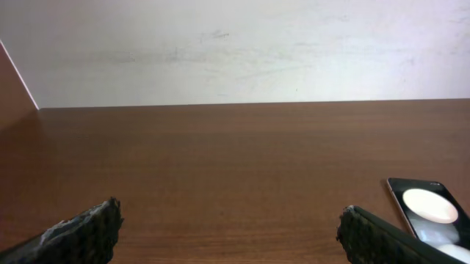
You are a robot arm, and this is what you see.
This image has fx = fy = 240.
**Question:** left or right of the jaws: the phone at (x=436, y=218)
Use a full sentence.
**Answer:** Compared with the jaws, the phone at (x=436, y=218) is off to the right.

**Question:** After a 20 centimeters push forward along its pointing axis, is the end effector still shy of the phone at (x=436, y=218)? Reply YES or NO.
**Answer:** NO

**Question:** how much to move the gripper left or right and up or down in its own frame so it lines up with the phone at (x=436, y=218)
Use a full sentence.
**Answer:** The in-plane displacement from the gripper axis to the phone at (x=436, y=218) amounts to 24.4 centimeters right and 14.7 centimeters down.

